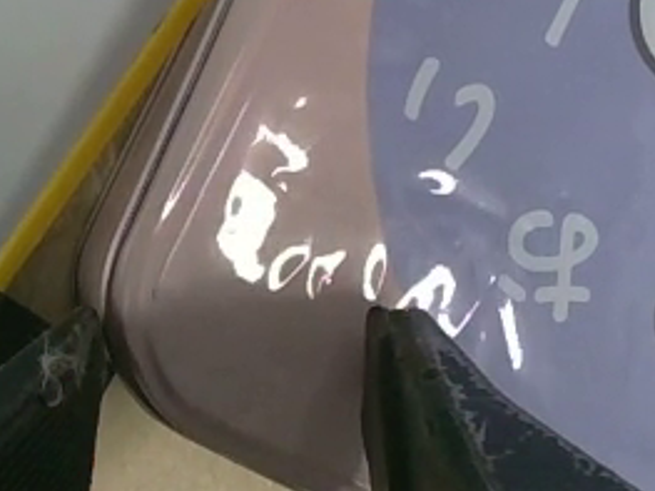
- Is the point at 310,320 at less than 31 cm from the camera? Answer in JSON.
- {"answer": true}
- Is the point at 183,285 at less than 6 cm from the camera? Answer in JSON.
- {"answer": false}
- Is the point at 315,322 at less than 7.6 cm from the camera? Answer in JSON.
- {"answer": false}
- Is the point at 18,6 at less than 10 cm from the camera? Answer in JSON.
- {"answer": false}
